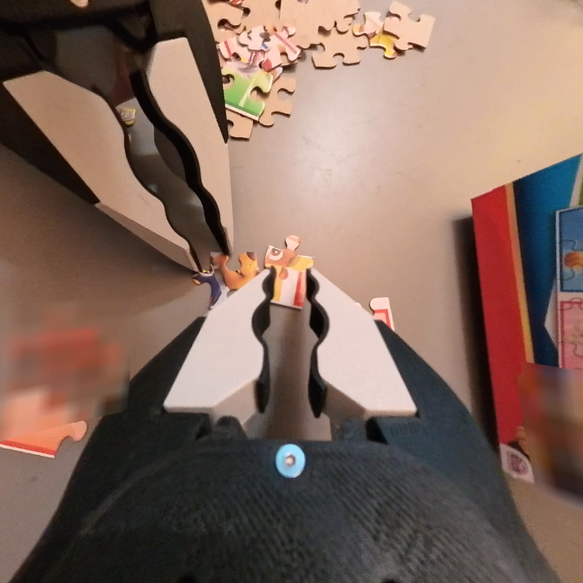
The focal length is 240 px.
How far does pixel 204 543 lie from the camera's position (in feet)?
0.13

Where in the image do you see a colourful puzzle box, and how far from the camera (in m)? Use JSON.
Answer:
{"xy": [520, 284], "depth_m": 0.146}

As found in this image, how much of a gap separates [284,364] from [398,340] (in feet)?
0.31

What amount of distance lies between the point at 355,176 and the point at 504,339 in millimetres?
148

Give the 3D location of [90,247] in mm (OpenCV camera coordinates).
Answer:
(-133, -29, 161)

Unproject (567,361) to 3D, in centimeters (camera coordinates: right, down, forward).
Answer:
(14.3, 3.6, 12.7)

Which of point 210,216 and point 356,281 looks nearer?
point 210,216

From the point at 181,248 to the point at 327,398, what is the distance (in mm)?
111

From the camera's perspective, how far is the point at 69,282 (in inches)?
6.20

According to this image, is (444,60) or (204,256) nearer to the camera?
(204,256)

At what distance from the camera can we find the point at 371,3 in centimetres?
20.9

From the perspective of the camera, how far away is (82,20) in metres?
0.08

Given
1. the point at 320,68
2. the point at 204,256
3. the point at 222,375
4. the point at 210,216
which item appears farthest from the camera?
the point at 320,68

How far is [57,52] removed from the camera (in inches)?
3.31

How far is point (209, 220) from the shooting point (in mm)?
151

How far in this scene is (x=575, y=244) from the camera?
0.13 m

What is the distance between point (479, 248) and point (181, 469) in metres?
0.20

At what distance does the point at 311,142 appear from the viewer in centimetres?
18.7
